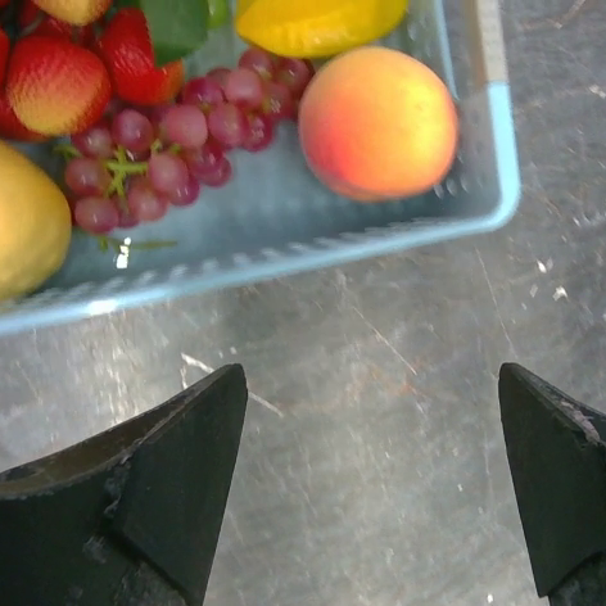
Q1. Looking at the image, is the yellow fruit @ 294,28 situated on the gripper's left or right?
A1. left

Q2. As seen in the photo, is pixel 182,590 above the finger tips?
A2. no

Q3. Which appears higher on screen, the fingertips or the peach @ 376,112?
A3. the peach @ 376,112

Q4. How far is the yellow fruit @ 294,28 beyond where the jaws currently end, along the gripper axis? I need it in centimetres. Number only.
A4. 17.4

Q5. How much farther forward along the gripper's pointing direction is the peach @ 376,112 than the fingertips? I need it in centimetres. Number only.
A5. 12.7

